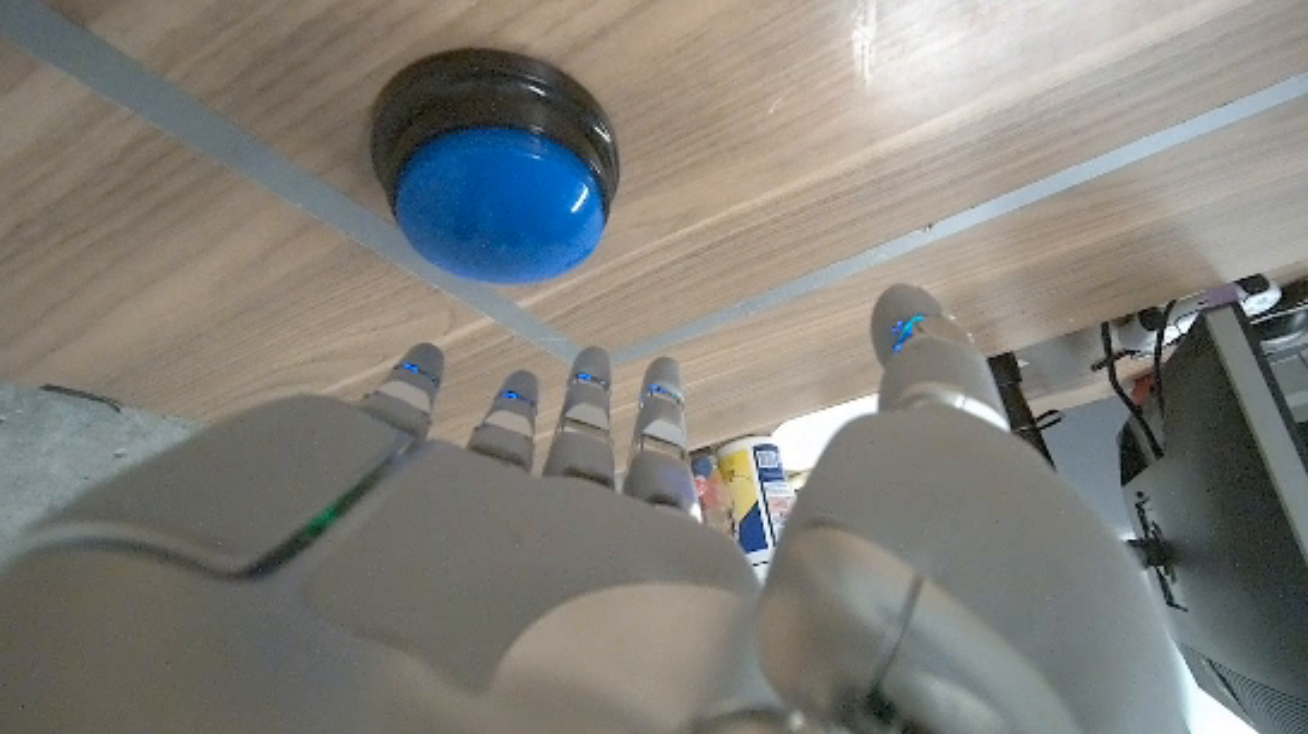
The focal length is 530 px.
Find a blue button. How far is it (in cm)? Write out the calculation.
Position in the image: (500, 205)
Edges: (397, 205), (601, 205)
Size in pixels = 601 - 397 = 204 px
Actual size ≈ 6.8 cm
Distance from the camera = focal length * actual size / size in pixels = 530 * 6.8 / 204 = 17.7 cm
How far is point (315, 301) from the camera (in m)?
0.261
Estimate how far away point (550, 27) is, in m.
0.167
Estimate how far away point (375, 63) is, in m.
0.167
